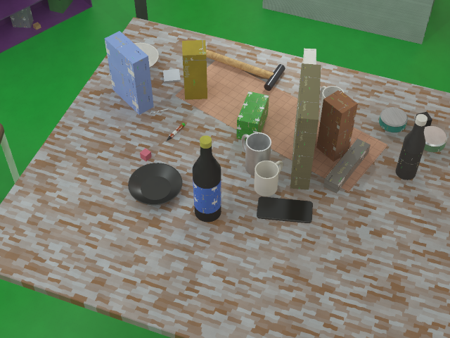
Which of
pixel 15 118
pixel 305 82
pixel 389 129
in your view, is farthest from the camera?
pixel 15 118

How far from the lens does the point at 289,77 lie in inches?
95.05

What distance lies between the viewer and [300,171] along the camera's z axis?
2.05 meters

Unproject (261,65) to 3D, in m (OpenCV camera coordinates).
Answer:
(0.123, -0.351, 2.455)

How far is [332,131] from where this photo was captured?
209.7 cm

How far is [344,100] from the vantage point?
6.730 feet

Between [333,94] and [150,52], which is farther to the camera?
[150,52]

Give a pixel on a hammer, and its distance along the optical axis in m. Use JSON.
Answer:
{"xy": [249, 68], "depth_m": 2.410}

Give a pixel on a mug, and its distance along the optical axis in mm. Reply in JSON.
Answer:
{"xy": [256, 150], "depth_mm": 2058}

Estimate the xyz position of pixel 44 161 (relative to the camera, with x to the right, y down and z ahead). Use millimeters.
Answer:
(-542, -22, 2179)

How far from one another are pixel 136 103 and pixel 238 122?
1.118 feet

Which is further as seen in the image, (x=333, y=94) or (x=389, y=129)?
(x=389, y=129)

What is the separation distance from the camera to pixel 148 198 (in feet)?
6.83

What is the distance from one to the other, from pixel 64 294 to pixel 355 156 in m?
0.92

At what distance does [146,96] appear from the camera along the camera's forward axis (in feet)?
7.46

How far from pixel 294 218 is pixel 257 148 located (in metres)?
0.25

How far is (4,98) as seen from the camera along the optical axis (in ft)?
11.84

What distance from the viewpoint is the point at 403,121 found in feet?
7.34

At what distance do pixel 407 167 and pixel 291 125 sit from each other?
1.276 feet
